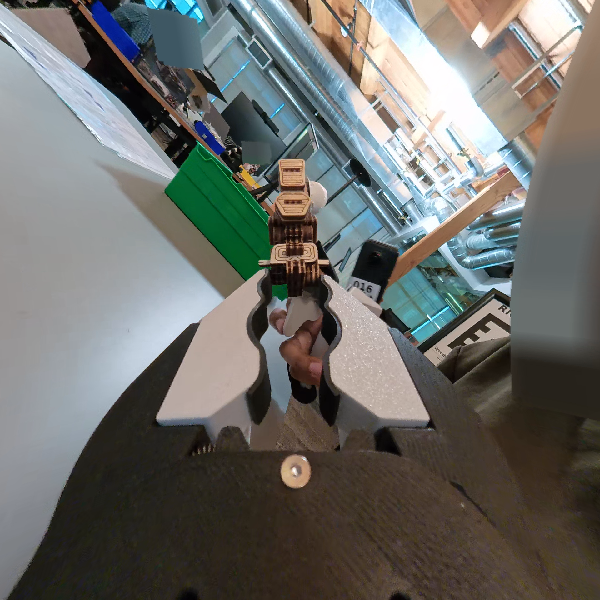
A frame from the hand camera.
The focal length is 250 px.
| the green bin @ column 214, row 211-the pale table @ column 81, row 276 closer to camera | pale table |
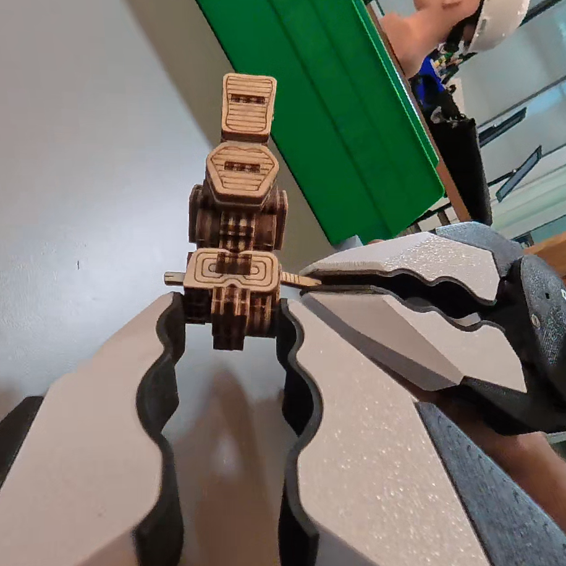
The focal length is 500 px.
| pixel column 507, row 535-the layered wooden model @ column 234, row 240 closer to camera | pixel column 507, row 535 |
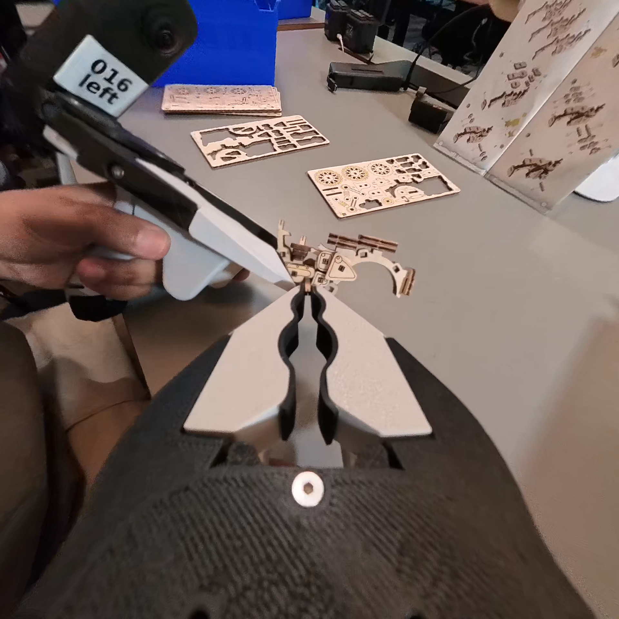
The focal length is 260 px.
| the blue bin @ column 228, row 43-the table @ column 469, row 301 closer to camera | table |
